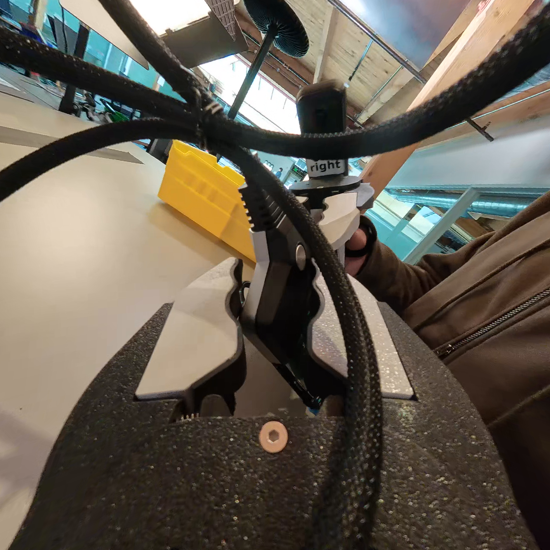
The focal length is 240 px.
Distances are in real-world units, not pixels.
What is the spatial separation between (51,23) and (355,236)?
301.6cm

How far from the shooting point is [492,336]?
0.22 m

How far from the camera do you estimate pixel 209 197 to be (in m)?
0.41

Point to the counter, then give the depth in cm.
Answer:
(70, 254), 21.0 cm

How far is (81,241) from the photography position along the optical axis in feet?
0.76

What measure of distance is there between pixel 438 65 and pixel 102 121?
3.75 m

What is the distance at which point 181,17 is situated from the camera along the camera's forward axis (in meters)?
0.52

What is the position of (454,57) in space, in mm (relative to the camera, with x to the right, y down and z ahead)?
(1074, -1298, 1421)

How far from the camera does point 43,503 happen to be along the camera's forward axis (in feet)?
0.14

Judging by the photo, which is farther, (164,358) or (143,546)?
(164,358)

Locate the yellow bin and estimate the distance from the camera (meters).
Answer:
(201, 190), 0.411 meters

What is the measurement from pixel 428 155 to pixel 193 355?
17.460 feet

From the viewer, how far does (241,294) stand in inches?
10.94

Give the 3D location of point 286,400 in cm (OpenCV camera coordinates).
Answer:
(1.1, 11.7, 21.8)

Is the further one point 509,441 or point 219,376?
point 509,441

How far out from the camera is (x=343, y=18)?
3.35 metres

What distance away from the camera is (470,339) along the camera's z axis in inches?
9.24

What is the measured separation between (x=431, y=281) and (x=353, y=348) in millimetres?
377

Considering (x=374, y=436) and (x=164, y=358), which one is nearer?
(x=374, y=436)
